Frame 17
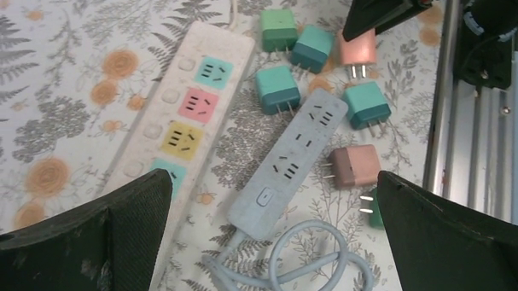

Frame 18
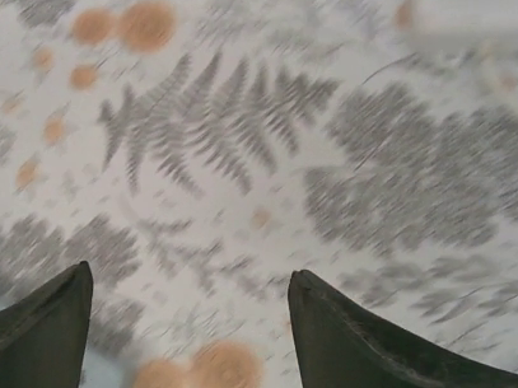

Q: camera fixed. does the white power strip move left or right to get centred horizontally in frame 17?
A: right
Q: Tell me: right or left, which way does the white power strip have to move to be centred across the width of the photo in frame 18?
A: left
